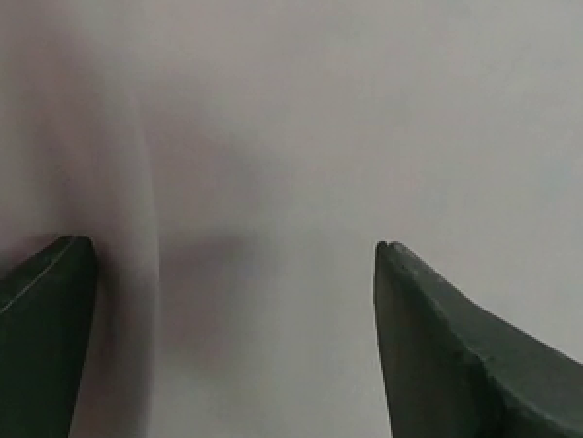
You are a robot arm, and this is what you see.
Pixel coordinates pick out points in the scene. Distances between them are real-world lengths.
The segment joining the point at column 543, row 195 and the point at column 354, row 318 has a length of 7.1 cm.
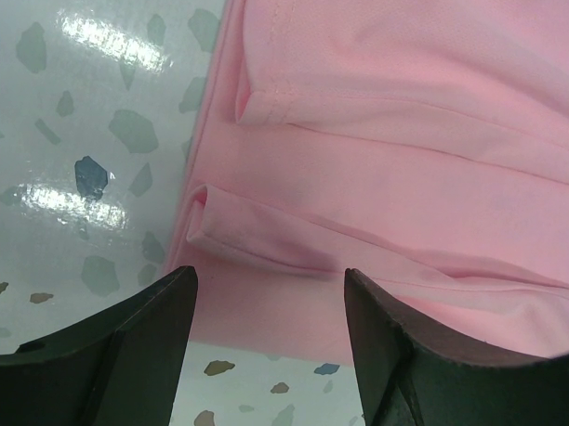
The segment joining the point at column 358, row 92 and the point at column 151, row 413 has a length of 14.7 cm.
